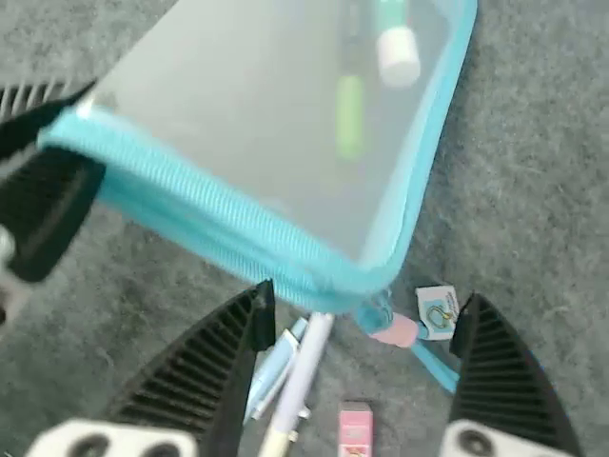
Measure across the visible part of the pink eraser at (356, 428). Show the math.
Real size ≈ 1.8 cm
Edge pixels: (339, 428), (373, 428)
Apparent size = 373 - 339 = 34 px
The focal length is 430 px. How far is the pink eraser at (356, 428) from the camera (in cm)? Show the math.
Distance = focal length · real size / apparent size = 430 · 1.8 / 34 = 22.8 cm
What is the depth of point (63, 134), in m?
0.132
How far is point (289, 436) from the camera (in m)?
0.226
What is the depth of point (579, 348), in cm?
24.7
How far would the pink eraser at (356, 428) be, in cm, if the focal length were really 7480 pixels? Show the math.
Distance = focal length · real size / apparent size = 7480 · 1.8 / 34 = 396.0 cm
